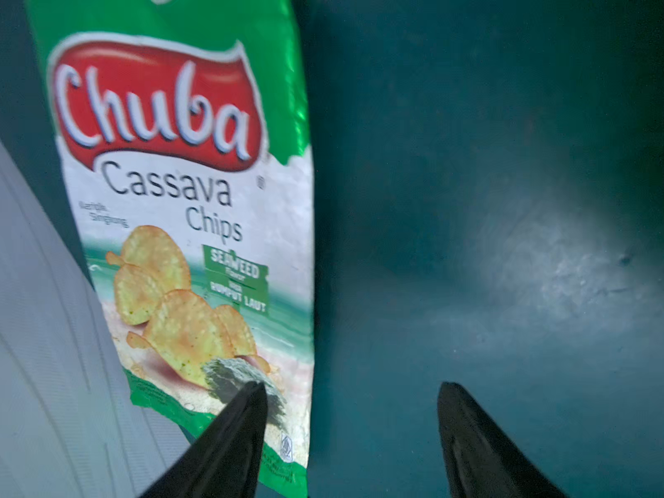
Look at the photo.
left or right of the jaws: the Chuba bag near column 183, row 216
=> left
Give the up/down error between the gripper's forward axis and the Chuba bag near column 183, row 216, measured in the wrist camera view. [cm] Use signs: + is up.
=> +2.9
Tell me the along-axis distance from the gripper's tips to the Chuba bag near column 183, row 216. [cm]
=> 8.4
